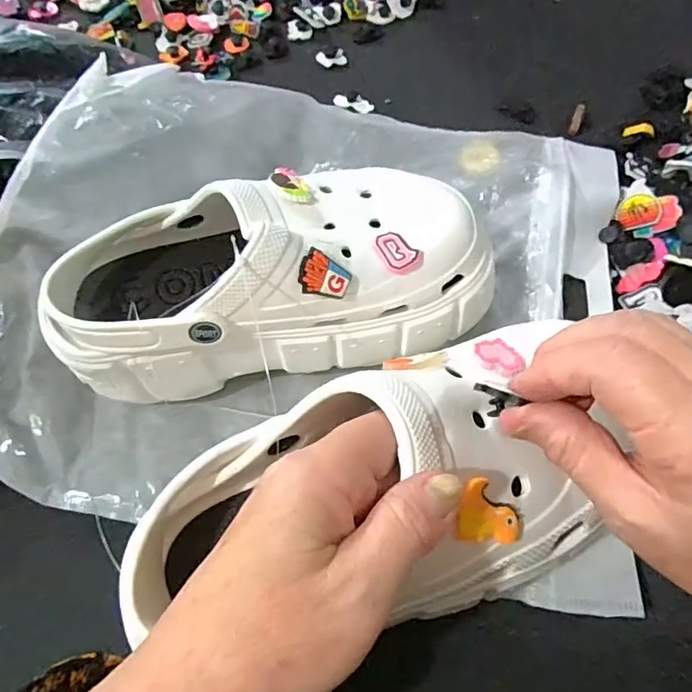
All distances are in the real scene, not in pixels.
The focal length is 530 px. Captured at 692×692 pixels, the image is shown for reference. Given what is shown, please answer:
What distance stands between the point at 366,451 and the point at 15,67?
34.6 centimetres

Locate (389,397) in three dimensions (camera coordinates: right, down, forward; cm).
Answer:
(1.6, 1.9, 19.7)

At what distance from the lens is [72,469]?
12.26 inches

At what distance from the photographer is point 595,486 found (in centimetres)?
18.6

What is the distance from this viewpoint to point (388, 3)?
500 mm

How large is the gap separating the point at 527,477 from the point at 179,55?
1.528ft

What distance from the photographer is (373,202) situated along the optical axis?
0.983 ft

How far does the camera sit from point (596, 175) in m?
0.379

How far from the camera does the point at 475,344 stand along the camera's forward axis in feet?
0.799

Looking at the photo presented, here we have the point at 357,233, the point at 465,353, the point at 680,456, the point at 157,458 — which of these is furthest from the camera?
the point at 157,458

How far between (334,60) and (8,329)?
34.9 cm

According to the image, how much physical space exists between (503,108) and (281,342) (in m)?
0.296

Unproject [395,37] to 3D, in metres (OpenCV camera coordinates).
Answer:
(0.045, -0.283, 0.488)

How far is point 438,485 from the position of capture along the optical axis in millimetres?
181

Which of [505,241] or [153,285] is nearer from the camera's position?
[153,285]

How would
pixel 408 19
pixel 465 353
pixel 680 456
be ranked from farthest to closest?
pixel 408 19 > pixel 465 353 > pixel 680 456

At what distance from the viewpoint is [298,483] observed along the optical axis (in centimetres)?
16.2

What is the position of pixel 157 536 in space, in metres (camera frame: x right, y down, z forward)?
(-0.078, 0.079, 0.219)

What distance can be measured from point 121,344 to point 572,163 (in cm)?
32.3

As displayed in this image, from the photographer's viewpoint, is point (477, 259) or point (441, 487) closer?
point (441, 487)

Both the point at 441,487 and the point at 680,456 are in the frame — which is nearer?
the point at 680,456

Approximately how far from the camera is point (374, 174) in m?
0.312

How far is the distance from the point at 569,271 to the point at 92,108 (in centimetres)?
30.6
